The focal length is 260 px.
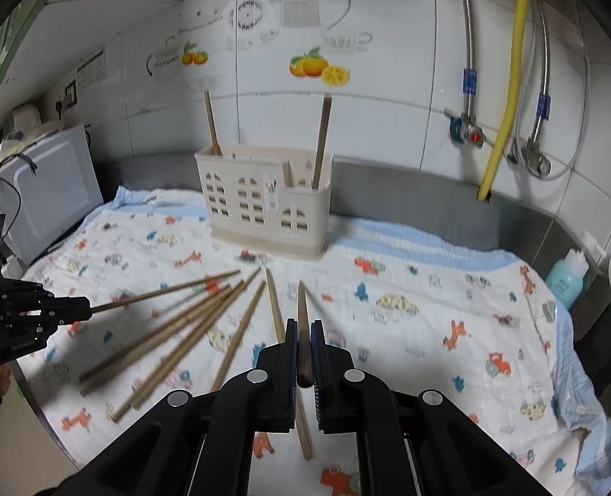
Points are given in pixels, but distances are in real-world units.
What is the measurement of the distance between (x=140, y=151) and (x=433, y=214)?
672 mm

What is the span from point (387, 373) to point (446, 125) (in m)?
0.374

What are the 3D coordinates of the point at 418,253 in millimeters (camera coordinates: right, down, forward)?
(183, 7, 384)

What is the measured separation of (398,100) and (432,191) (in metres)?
0.159

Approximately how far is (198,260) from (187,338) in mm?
141

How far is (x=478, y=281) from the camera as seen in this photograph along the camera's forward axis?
1.083 ft

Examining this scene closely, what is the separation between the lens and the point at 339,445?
16.5 cm

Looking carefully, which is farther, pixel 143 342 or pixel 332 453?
pixel 143 342

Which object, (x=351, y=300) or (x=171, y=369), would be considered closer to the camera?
(x=171, y=369)

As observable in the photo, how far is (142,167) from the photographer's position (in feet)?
1.644

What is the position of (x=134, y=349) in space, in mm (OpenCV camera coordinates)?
(-198, 114, 228)

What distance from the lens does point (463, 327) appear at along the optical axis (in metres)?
0.262

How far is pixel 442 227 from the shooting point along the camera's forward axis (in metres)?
0.410

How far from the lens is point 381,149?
0.392m

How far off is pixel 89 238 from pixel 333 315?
534 mm

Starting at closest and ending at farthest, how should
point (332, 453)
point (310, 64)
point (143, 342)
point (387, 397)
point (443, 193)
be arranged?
point (387, 397) → point (332, 453) → point (143, 342) → point (310, 64) → point (443, 193)

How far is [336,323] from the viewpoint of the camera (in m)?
0.274

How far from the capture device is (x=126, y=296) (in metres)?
0.291

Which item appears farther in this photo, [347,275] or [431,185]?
[431,185]

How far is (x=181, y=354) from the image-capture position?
0.750 ft

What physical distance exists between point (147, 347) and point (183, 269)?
0.138m

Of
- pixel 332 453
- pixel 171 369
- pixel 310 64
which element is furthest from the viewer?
pixel 310 64

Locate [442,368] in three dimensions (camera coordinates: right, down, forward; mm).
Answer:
(147, 126, 221)
